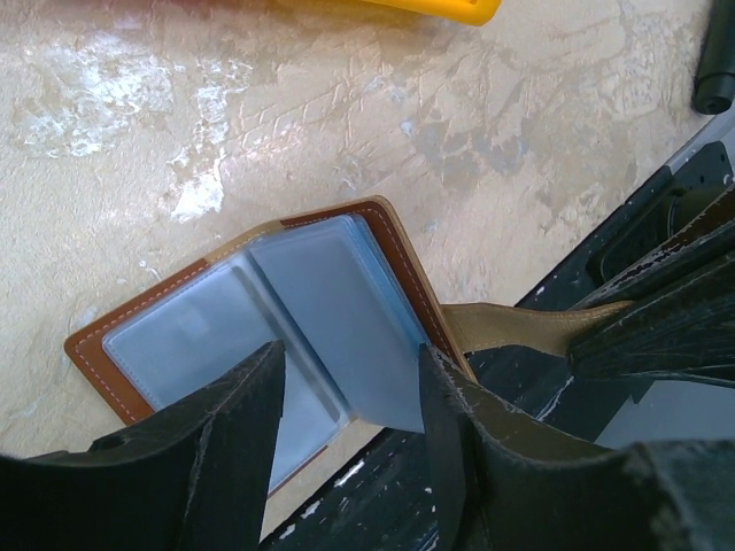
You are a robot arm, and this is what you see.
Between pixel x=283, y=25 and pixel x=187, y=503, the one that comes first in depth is pixel x=187, y=503.
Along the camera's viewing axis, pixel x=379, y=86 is 23 centimeters out.
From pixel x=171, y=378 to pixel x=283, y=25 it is 16 centimeters.
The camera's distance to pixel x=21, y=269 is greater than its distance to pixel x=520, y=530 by 10 centimeters.
